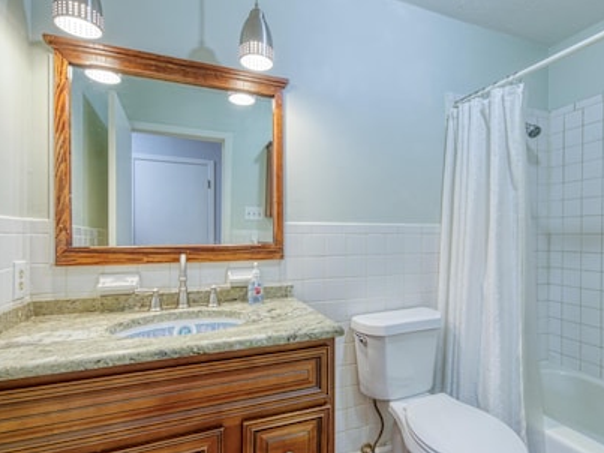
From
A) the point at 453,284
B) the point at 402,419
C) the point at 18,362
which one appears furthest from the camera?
the point at 453,284

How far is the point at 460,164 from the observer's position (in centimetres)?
171

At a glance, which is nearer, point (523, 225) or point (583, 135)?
point (523, 225)

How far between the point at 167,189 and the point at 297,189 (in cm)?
54

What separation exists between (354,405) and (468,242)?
0.97 m

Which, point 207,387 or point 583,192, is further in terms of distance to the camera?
point 583,192

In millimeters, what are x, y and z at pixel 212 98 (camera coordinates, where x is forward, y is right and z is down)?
(1580, -360, -532)

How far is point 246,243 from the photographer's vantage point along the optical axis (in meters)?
1.57

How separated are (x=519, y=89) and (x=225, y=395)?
1.66m

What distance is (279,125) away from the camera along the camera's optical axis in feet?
5.30

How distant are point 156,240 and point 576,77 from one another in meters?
2.46

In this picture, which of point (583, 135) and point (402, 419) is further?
point (583, 135)

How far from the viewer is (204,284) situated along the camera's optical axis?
1.51 metres

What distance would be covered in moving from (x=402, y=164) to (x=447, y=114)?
39cm

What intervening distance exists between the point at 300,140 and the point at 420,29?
0.92 m

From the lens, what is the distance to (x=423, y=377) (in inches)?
59.5

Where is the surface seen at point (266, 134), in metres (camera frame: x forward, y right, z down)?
(1.62, -0.14, -0.40)

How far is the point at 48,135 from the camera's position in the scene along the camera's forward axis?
141 cm

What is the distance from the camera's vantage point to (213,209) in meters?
1.55

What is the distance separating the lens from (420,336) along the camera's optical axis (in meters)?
1.51

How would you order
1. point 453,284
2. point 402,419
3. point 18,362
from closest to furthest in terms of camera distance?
point 18,362
point 402,419
point 453,284

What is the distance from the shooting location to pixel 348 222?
5.59 ft

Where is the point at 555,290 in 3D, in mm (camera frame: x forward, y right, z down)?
(2006, 1600, 403)
